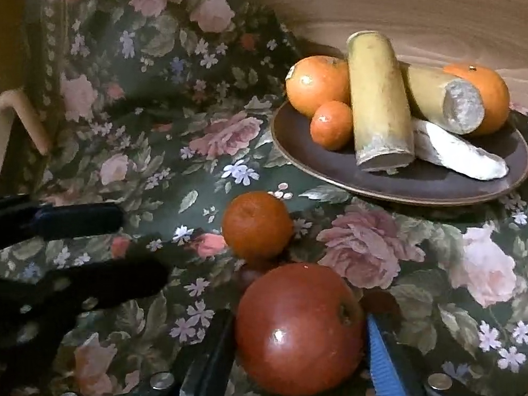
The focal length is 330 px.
Is the loose mandarin located at 257,225 small enough across to fit a 1 inch opening? Answer in JSON. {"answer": false}
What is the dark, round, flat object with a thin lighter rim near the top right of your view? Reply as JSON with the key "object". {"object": "plate"}
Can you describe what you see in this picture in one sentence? A gripper is around a round reddish fruit or vegetable on a dark floral cloth, with a small orange fruit behind it and a dark plate holding orange fruits, two yellowish cylindrical pieces and a white piece.
Judging from the image, how far is the loose mandarin located at 257,225 from the plate located at 512,166? Answer in inches. Roughly is fine. Answer in JSON. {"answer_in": 7}
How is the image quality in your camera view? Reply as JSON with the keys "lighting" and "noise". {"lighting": "dim", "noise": "somewhat grainy"}
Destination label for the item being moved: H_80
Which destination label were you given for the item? The destination label is H_80.
